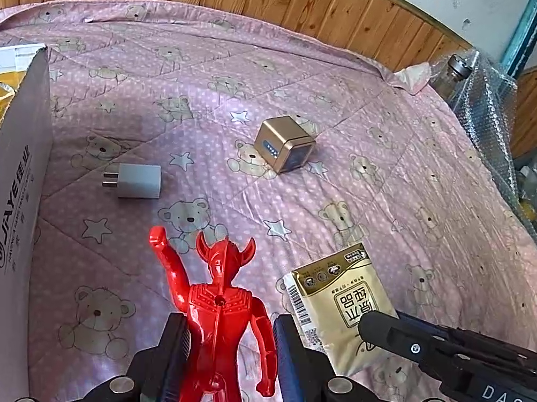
Which way the cardboard box located at [0, 228] moves to reach the gold cube located at [284, 143], left or right in the image: right.
Distance to the camera of the gold cube located at [284, 143], compared with the cardboard box located at [0, 228]: farther.
Since the beige tissue pack won't move, the white charger must go to the right in the image to meet it.
The way the gold cube located at [284, 143] must go, vertically in the frame, to land at the cardboard box located at [0, 228] is down.
